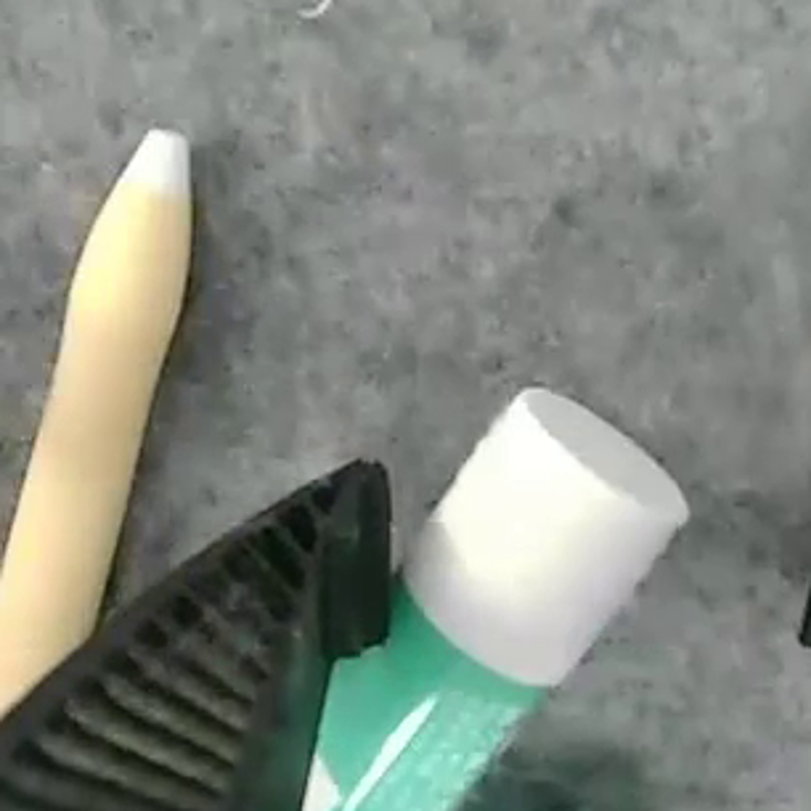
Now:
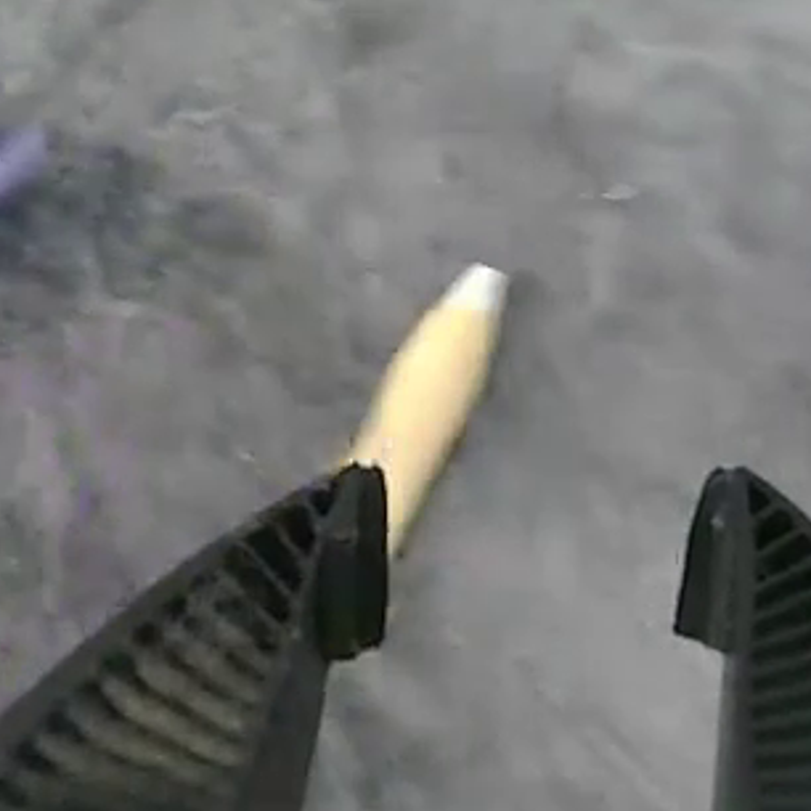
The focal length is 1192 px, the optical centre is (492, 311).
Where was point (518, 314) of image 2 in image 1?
[215, 181]
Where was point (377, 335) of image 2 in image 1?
[63, 238]
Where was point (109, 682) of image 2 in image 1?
on the gripper
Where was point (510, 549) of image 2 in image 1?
[271, 469]
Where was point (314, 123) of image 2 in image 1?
out of view
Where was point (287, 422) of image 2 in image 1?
out of view
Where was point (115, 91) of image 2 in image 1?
out of view
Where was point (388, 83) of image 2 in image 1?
out of view
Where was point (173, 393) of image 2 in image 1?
out of view
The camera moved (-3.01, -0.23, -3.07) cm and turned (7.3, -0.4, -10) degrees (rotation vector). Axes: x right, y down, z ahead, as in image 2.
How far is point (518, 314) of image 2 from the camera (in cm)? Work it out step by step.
Same point in image 1: (215, 181)
Lens distortion: small
Corrected for the turn = (215, 181) rotated by (-7.3, 0.4, 10) degrees = (239, 288)
Disparity in x = 239 − 518 = -279 px
Pixels from centre = 239 − 492 = -253 px
Depth = (focal length × move right − pixels from centre × move ahead) ÷ disparity = (1192 × (-3.01) − (-253) × (-3.07)) ÷ (-279) = (-3587.92 − 776.71) ÷ (-279) = -4364.63 ÷ (-279) = 15.6 cm
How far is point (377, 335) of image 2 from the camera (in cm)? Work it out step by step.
Same point in image 1: (63, 238)
Lens distortion: small
Corrected for the turn = (63, 238) rotated by (-7.3, 0.4, 10) degrees = (80, 317)
Disparity in x = 80 − 377 = -297 px
Pixels from centre = 80 − 492 = -412 px
Depth = (focal length × move right − pixels from centre × move ahead) ÷ disparity = (1192 × (-3.01) − (-412) × (-3.07)) ÷ (-297) = (-3587.92 − 1264.84) ÷ (-297) = -4852.76 ÷ (-297) = 16.3 cm
